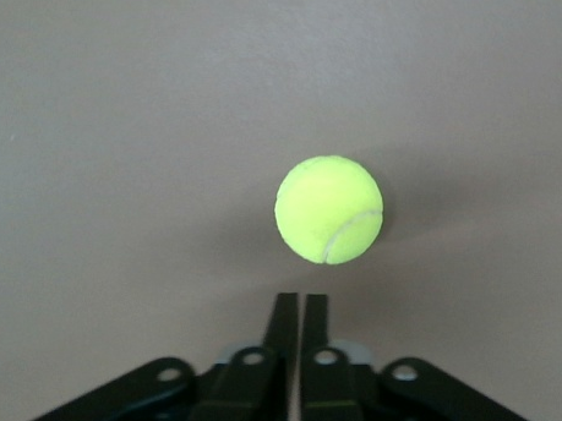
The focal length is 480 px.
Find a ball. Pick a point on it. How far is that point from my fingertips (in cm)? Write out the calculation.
Where the fingertips would meet: pixel (300, 320), depth ≈ 16.4 cm
Ball: pixel (327, 211), depth ≈ 27.3 cm
Ahead = object depth - fingertip depth = 27.3 - 16.4 = 10.9 cm
Right of the fingertips ≈ 0.8 cm
Down from the fingertips ≈ -2.2 cm
Straight-line distance = √(ahead² + right² + down²) = √(10.9² + 0.8² + (-2.2)²) = 11.1 cm
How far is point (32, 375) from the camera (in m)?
0.333
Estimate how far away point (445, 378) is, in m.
0.108
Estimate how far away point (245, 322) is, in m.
0.328
